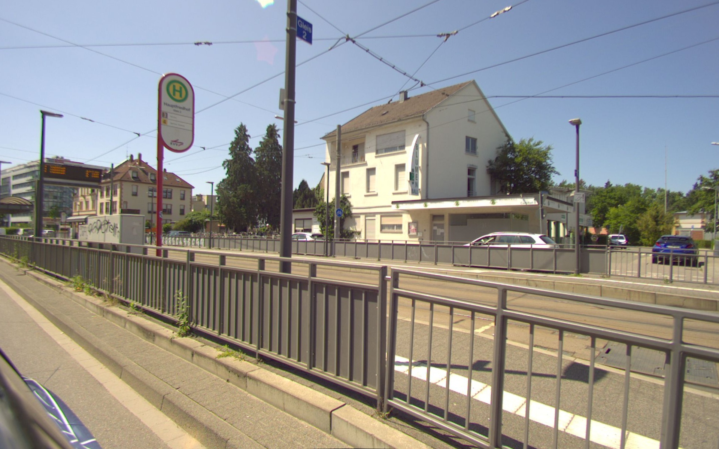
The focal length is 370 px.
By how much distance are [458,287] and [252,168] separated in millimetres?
45903

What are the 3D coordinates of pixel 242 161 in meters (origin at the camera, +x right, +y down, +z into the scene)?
(-15.12, -8.18, 50.65)

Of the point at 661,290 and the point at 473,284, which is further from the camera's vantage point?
the point at 473,284

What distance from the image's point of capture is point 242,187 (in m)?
49.1

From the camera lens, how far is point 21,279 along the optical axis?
9.91 m

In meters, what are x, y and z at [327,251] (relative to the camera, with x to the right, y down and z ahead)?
(-1.35, 1.37, 18.73)

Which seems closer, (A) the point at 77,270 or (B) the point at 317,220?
(A) the point at 77,270

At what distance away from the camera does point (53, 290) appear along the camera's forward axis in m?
7.94

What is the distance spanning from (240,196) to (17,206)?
28352mm

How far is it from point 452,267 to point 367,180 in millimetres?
18429

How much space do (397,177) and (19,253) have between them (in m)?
23.0

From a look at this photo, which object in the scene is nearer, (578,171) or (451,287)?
(451,287)

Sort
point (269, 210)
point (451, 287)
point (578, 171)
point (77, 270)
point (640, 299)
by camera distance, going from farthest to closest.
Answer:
1. point (269, 210)
2. point (578, 171)
3. point (451, 287)
4. point (640, 299)
5. point (77, 270)

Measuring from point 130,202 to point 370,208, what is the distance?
64.7 m

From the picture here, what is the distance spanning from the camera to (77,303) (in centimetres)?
667

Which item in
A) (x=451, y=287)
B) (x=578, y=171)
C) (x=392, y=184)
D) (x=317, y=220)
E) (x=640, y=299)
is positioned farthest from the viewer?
(x=317, y=220)

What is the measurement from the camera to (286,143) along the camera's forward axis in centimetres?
342

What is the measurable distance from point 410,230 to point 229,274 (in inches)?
693

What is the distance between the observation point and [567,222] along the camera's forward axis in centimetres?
4111

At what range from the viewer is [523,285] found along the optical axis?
9.88 metres

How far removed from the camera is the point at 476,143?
31590 millimetres

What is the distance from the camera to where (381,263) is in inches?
605

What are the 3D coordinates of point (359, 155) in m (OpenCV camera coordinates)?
(0.53, -5.99, 33.90)
